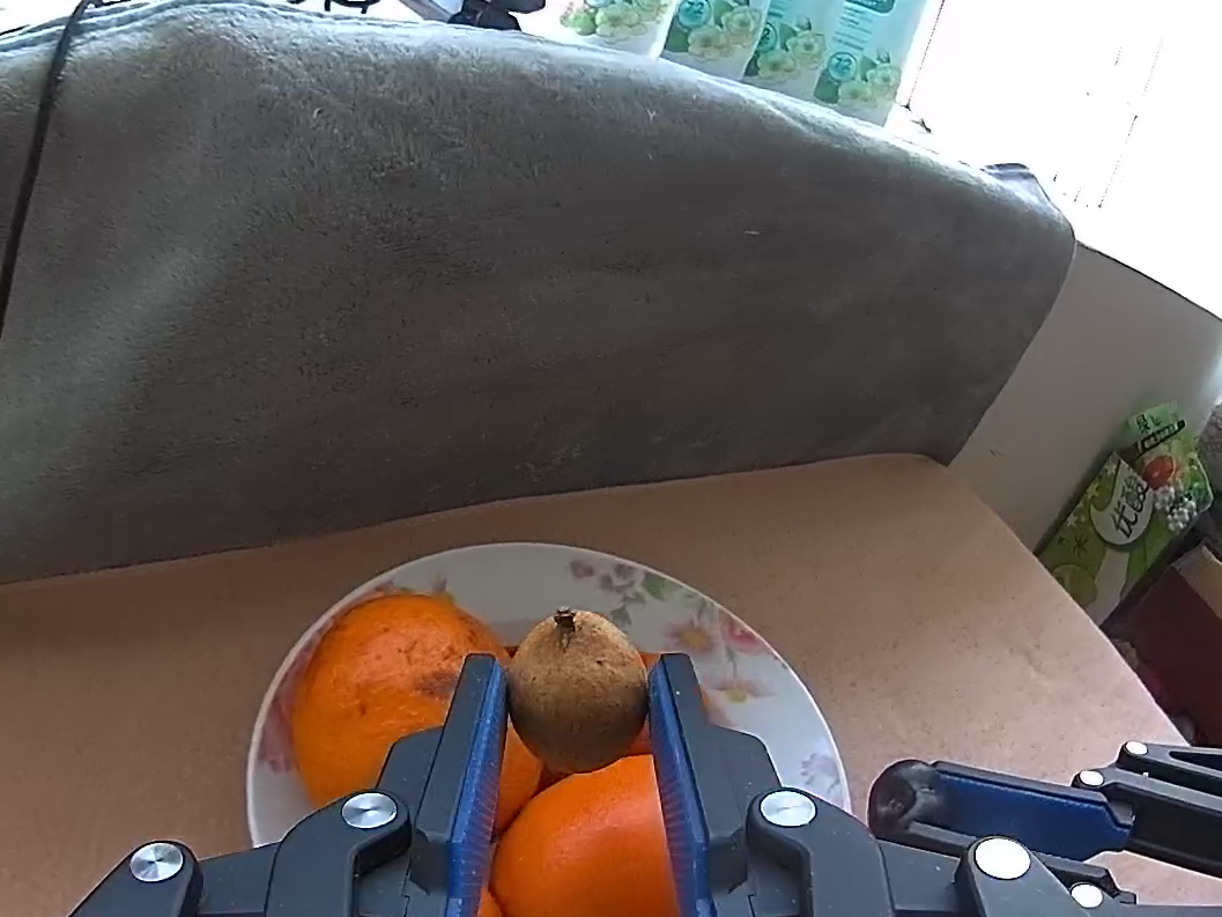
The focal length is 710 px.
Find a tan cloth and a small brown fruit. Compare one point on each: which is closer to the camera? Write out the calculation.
Tan cloth: at (4, 738), depth ≈ 16.6 cm
Small brown fruit: at (576, 675), depth ≈ 11.5 cm
Depths: 11.5 < 16.6
Closer: small brown fruit
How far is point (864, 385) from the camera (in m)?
0.345
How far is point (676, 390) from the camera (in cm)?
28.6
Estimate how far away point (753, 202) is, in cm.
23.7
